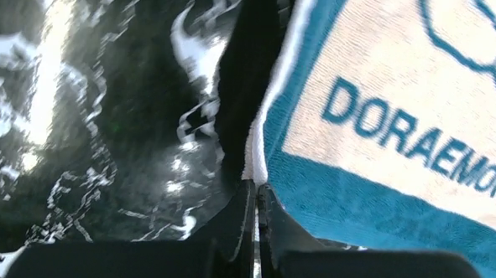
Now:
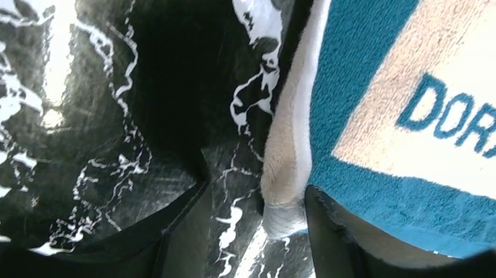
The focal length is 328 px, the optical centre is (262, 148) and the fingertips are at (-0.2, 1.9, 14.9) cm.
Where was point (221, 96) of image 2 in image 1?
[171, 121]
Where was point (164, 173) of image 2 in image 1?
[126, 185]
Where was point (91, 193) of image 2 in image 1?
[63, 202]
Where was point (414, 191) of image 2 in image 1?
[349, 184]
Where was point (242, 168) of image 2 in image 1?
[192, 181]
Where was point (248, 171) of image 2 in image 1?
[197, 183]
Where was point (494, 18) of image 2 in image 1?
[391, 37]
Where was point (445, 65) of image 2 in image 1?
[354, 71]
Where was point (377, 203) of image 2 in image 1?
[319, 194]
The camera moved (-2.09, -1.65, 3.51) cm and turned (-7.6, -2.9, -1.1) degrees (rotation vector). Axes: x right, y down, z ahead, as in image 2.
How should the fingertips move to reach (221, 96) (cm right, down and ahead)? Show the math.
In image 1: (171, 121)
Lens distortion: small
Without the rotation = (171, 121) rotated by (7.6, 2.9, 1.1) degrees = (188, 75)
Parallax in x = 188 − 221 = -33 px
Pixels from centre = 188 − 262 = -74 px
Depth = (focal length × move right − pixels from centre × move ahead) / parallax = (328 × (-2.09) − (-74) × 3.51) / (-33) = (-685.52 − (-259.74)) / (-33) = -425.78 / (-33) = 12.9 cm
Right of the camera = (x − centre x) × depth / focal length = (221 − 262) × 12.9 / 328 = -1.6 cm
Down from the camera = (y − centre y) × depth / focal length = (96 − 148) × 12.9 / 328 = -2.0 cm
From the fingertips = (right, down, depth) − fingertips = (-1.6, -2.0, 12.9) − (-0.2, 1.9, 14.9) = (-1.4, -3.9, -2.0) cm
Is that point where the fingertips would close? no
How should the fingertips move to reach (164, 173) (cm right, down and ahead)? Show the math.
In image 1: (126, 185)
Lens distortion: small
Without the rotation = (126, 185) rotated by (7.6, 2.9, 1.1) degrees = (146, 139)
Parallax in y = 139 − 173 = -34 px
Pixels from centre = 139 − 148 = -9 px
Depth = (focal length × move down − pixels from centre × move ahead) / parallax = (328 × (-1.65) − (-9) × 3.51) / (-34) = (-541.2 − (-31.59)) / (-34) = -509.61 / (-34) = 15.0 cm
Right of the camera = (x − centre x) × depth / focal length = (164 − 262) × 15.0 / 328 = -4.5 cm
Down from the camera = (y − centre y) × depth / focal length = (173 − 148) × 15.0 / 328 = 1.1 cm
From the fingertips = (right, down, depth) − fingertips = (-4.5, 1.1, 15.0) − (-0.2, 1.9, 14.9) = (-4.3, -0.8, 0.1) cm
Is that point where the fingertips would close? maybe
